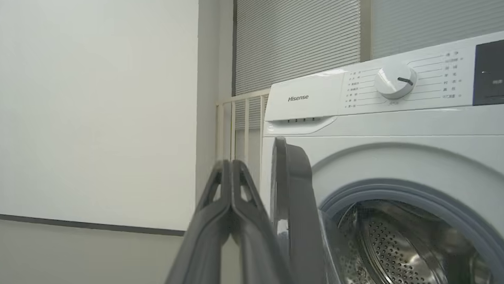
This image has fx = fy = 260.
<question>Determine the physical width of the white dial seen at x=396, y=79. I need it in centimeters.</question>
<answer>5.0</answer>
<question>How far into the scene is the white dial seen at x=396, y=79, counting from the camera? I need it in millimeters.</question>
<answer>357</answer>
